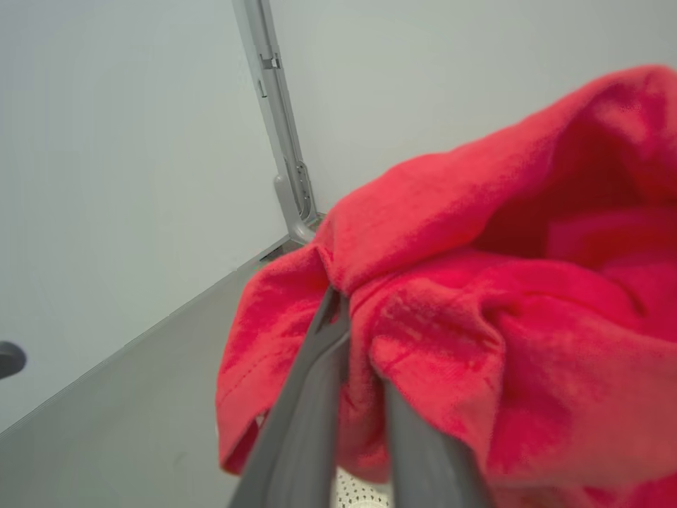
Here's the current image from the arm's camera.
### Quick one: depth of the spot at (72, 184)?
Estimated at 22.5in.

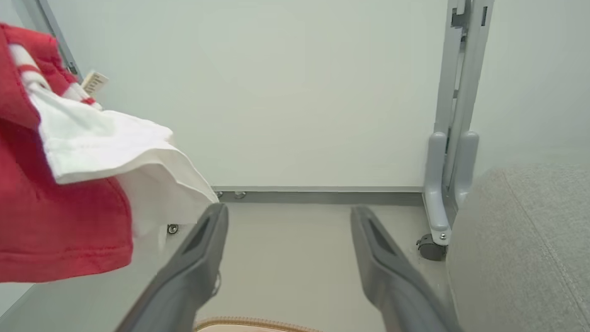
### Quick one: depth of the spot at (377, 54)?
Estimated at 27.8in.

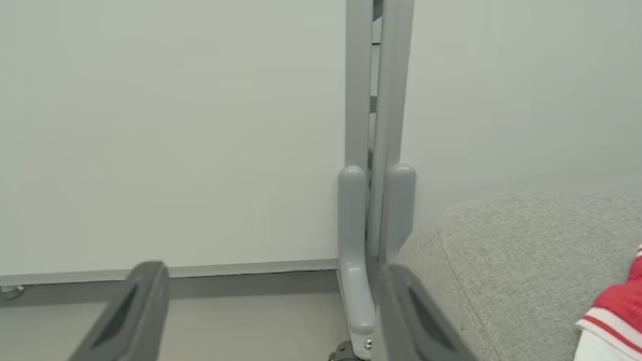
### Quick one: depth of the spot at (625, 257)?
Estimated at 13.8in.

